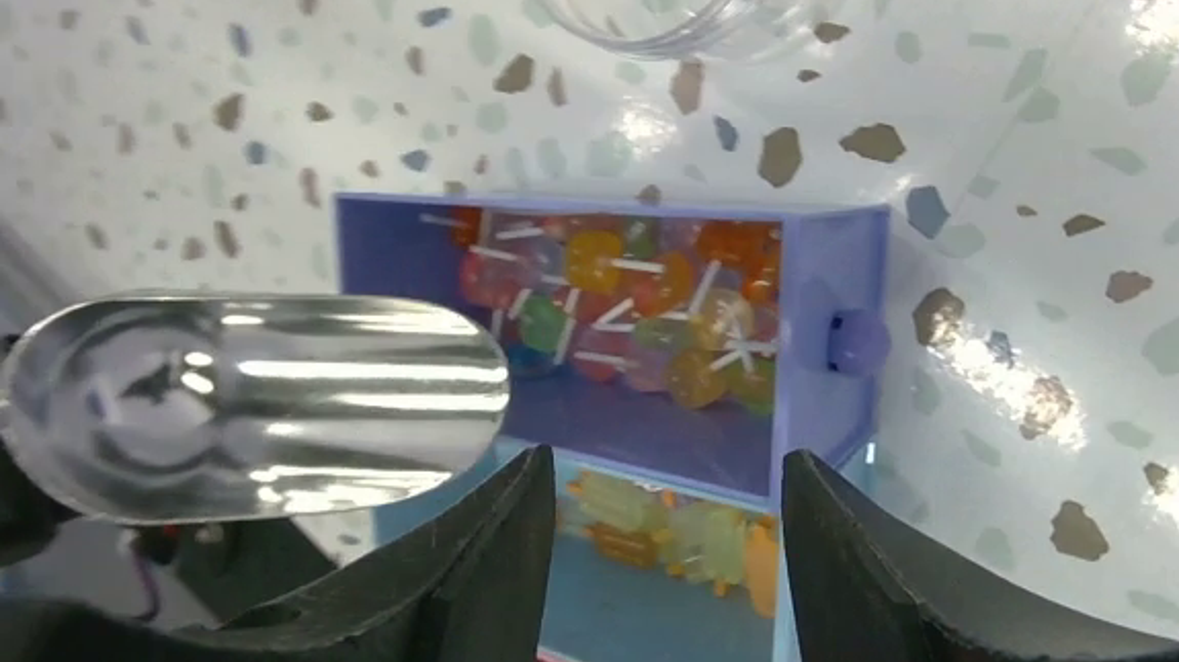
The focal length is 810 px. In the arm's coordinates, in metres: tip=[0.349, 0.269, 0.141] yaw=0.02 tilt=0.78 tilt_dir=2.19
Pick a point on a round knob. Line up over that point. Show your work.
Round knob: pixel (858, 335)
Going straight down, the gripper lands at: (775, 393)
Error right in the image ≈ 0.009 m
Error up in the image ≈ 0.008 m
Image right, in the arm's axes = (cos(yaw), sin(yaw)) = (cos(0.02), sin(0.02)) = (1.000, 0.020)
Image up, in the arm's axes = (-sin(yaw), cos(yaw)) = (-0.020, 1.000)
Move = error right × image right + error up × image up = 0.009 × (1.000, 0.020) + 0.008 × (-0.020, 1.000) = (0.009, 0.008) m
Goal = tip + move = (0.349, 0.269) + (0.009, 0.008) = (0.358, 0.277) m
Distance to move = √(0.009² + 0.008²) = 0.012 m
Lined up before the move (within 0.02 m)? 0.012 < 0.02, so yes
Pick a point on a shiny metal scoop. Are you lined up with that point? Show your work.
Shiny metal scoop: pixel (152, 408)
Going straight down, the gripper lands at: (775, 393)
Error right in the image ≈ -0.130 m
Error up in the image ≈ -0.003 m
Image right, in the arm's axes = (cos(yaw), sin(yaw)) = (cos(0.02), sin(0.02)) = (1.000, 0.020)
Image up, in the arm's axes = (-sin(yaw), cos(yaw)) = (-0.020, 1.000)
Move = error right × image right + error up × image up = -0.130 × (1.000, 0.020) + (-0.003) × (-0.020, 1.000) = (-0.130, -0.006) m
Goal = tip + move = (0.349, 0.269) + (-0.130, -0.006) = (0.219, 0.263) m
Distance to move = √((-0.130)² + (-0.006)²) = 0.130 m
Lined up (within 0.02 m)? 0.130 ≥ 0.02, so no
